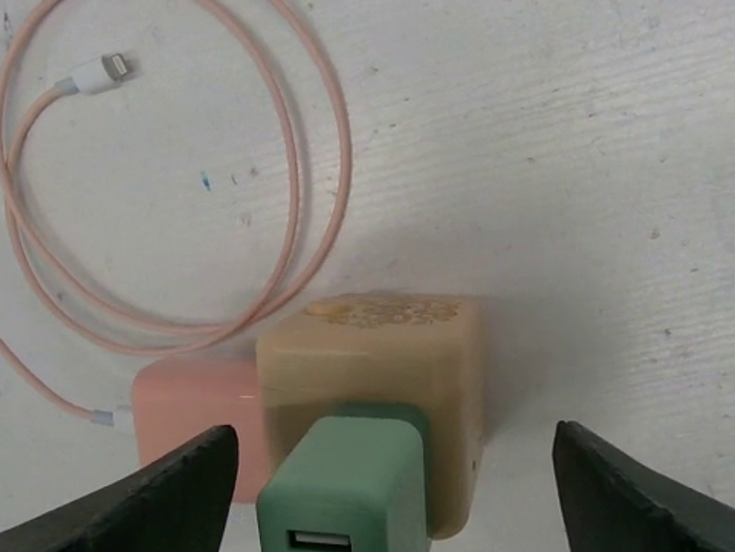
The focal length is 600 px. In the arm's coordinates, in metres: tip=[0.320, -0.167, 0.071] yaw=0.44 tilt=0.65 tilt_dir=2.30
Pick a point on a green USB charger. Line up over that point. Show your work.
Green USB charger: pixel (344, 549)
Spot straight below the gripper: (397, 430)
Gap right in the image: about 0.001 m
Gap up in the image: about -0.006 m
Image right, in the arm's axes = (cos(yaw), sin(yaw)) = (cos(0.44), sin(0.44)) = (0.905, 0.426)
Image up, in the arm's axes = (-sin(yaw), cos(yaw)) = (-0.426, 0.905)
Move = gap right * image right + gap up * image up = 0.001 * (0.905, 0.426) + (-0.006) * (-0.426, 0.905) = (0.003, -0.005) m
New position = tip + move = (0.320, -0.167) + (0.003, -0.005) = (0.323, -0.172) m
Distance to move = sqrt(0.003^2 + (-0.005)^2) = 0.006 m
Lined up before moving (within 0.02 m)? 0.006 < 0.02, so yes
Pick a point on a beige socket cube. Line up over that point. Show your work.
Beige socket cube: pixel (375, 381)
Spot straight below the gripper: (397, 430)
Gap right in the image: about -0.005 m
Gap up in the image: about 0.013 m
Image right, in the arm's axes = (cos(yaw), sin(yaw)) = (cos(0.44), sin(0.44)) = (0.905, 0.426)
Image up, in the arm's axes = (-sin(yaw), cos(yaw)) = (-0.426, 0.905)
Move = gap right * image right + gap up * image up = -0.005 * (0.905, 0.426) + 0.013 * (-0.426, 0.905) = (-0.010, 0.010) m
New position = tip + move = (0.320, -0.167) + (-0.010, 0.010) = (0.310, -0.157) m
Distance to move = sqrt((-0.010)^2 + 0.010^2) = 0.014 m
Lined up before moving (within 0.02 m)? 0.014 < 0.02, so yes
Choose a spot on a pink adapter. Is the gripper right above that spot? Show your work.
Pink adapter: pixel (191, 412)
Spot straight below the gripper: (397, 430)
Gap right in the image: about -0.065 m
Gap up in the image: about -0.005 m (measured parallel to the ground, though from here the point appears above the landing spot)
Image right, in the arm's axes = (cos(yaw), sin(yaw)) = (cos(0.44), sin(0.44)) = (0.905, 0.426)
Image up, in the arm's axes = (-sin(yaw), cos(yaw)) = (-0.426, 0.905)
Move = gap right * image right + gap up * image up = -0.065 * (0.905, 0.426) + (-0.005) * (-0.426, 0.905) = (-0.057, -0.032) m
New position = tip + move = (0.320, -0.167) + (-0.057, -0.032) = (0.263, -0.199) m
Distance to move = sqrt((-0.057)^2 + (-0.032)^2) = 0.065 m
Lined up (within 0.02 m)? 0.065 >= 0.02, so no
